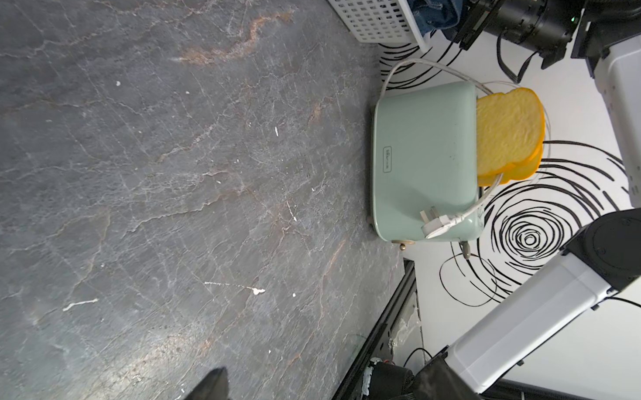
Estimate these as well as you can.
Which has more distance from the camera: pixel (151, 217) or pixel (598, 79)?

Pixel (598, 79).

Tell me the distance from the viewpoint to pixel (97, 146).

16.9 centimetres.

Between pixel (607, 337) and pixel (179, 13), what's closest to the camera?

Pixel (179, 13).

